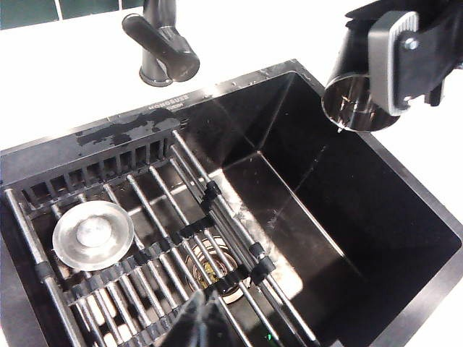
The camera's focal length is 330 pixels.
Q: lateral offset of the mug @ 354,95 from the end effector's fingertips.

13.9 centimetres right

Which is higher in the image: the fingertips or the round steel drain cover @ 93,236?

the round steel drain cover @ 93,236

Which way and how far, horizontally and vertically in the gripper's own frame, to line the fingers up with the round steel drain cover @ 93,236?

15.7 centimetres left, 16.5 centimetres down

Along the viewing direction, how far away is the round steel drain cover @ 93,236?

37.6 centimetres

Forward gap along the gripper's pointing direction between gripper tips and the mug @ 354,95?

30.8 centimetres

